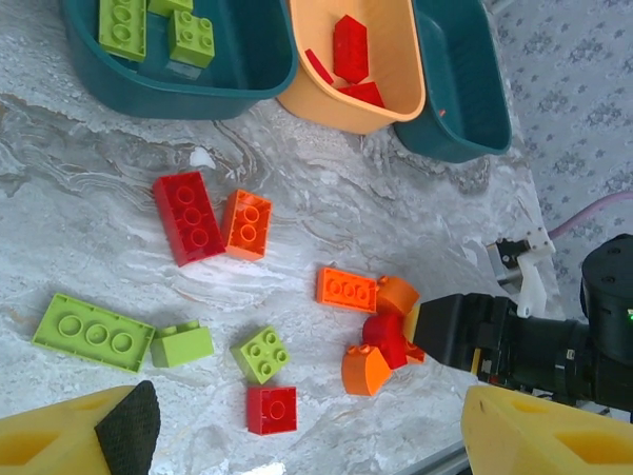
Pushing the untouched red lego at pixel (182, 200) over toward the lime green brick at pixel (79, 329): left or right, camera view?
Left
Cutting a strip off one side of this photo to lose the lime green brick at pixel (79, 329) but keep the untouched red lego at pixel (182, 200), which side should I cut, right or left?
Left
